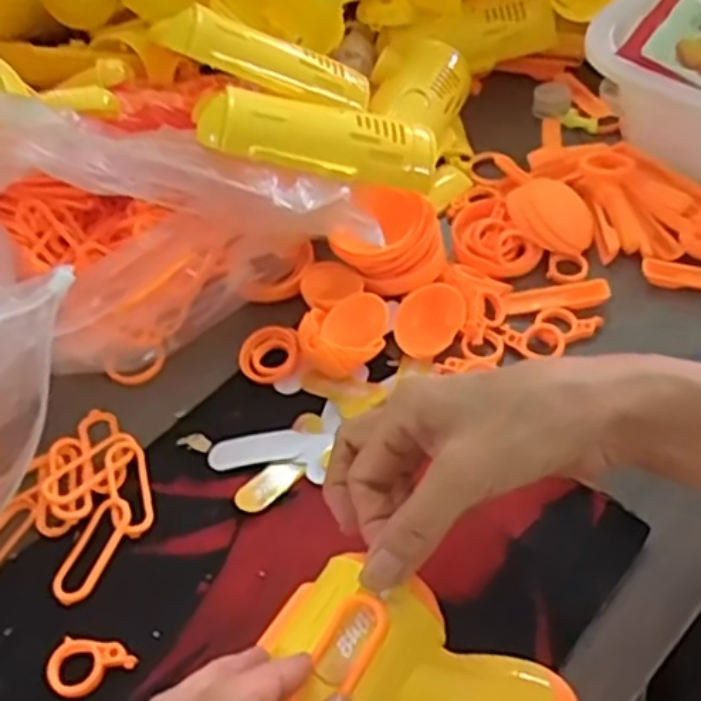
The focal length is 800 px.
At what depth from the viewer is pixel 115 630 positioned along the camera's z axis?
0.373 m

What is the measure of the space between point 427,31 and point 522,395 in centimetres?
36.2

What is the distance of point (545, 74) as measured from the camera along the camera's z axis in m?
0.601

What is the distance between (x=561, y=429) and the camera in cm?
28.5

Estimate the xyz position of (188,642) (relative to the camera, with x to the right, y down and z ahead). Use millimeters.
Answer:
(-74, 133, 367)

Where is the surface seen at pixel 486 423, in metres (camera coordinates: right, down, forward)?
(0.049, 0.027, 0.292)

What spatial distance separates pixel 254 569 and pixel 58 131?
235 millimetres

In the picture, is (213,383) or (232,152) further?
(213,383)

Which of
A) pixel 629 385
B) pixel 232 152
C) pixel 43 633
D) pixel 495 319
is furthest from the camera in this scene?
pixel 495 319

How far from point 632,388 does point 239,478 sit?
21.5cm

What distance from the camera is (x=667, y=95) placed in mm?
450

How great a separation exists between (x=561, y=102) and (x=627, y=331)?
199 millimetres

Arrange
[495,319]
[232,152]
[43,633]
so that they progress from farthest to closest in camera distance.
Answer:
1. [495,319]
2. [232,152]
3. [43,633]

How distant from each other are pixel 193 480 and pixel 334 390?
0.090 meters

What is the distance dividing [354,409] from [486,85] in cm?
31.2

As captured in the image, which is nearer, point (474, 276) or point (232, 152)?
point (232, 152)

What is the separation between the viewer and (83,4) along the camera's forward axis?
0.587 meters

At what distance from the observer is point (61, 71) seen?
0.557 m

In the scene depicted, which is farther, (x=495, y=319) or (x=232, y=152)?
(x=495, y=319)

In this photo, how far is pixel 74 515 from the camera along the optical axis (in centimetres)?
40.8

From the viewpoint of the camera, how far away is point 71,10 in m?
0.590

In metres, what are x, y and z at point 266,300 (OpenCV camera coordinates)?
(-0.052, -0.031, 0.491)

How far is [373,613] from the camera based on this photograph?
1.007ft
